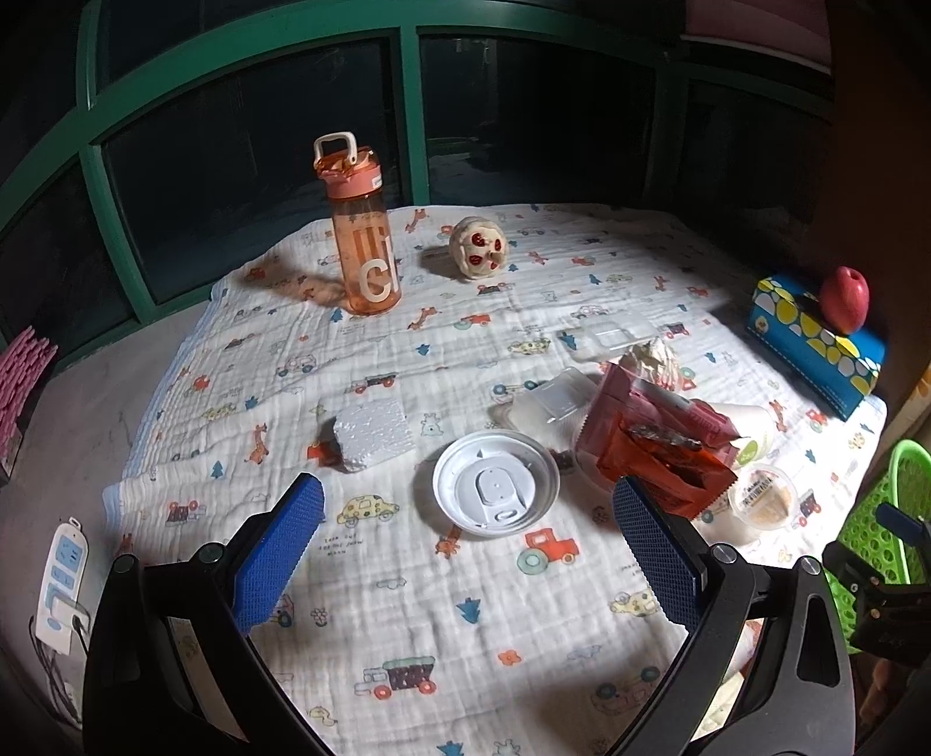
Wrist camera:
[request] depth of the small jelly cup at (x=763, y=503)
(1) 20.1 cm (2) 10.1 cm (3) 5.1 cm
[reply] (1)
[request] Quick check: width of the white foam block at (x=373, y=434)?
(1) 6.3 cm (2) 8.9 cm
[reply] (1)
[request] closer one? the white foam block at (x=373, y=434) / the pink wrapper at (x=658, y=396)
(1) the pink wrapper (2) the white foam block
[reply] (1)
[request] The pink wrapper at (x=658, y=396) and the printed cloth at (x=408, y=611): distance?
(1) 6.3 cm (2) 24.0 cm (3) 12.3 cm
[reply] (2)
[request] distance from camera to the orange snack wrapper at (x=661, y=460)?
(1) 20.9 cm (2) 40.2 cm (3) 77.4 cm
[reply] (1)
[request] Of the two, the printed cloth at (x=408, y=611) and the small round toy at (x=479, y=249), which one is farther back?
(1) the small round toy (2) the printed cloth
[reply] (1)
